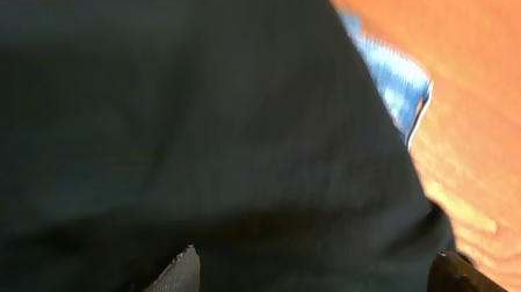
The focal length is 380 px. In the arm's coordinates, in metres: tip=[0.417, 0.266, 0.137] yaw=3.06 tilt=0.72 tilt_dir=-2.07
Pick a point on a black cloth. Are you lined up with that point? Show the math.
Black cloth: pixel (167, 117)
Where the gripper would land if it went straight down: (239, 230)
Error right in the image ≈ -0.043 m
Error up in the image ≈ 0.063 m
Image right, in the arm's axes = (cos(yaw), sin(yaw)) = (cos(3.06), sin(3.06)) = (-0.997, 0.082)
Image up, in the arm's axes = (-sin(yaw), cos(yaw)) = (-0.082, -0.997)
Move = error right * image right + error up * image up = -0.043 * (-0.997, 0.082) + 0.063 * (-0.082, -0.997) = (0.038, -0.066) m
Target = tip + move = (0.417, 0.266) + (0.038, -0.066) = (0.455, 0.200) m
Length of the move = sqrt(0.038^2 + (-0.066)^2) = 0.076 m
Lined up (within 0.02 m)? 0.076 >= 0.02, so no
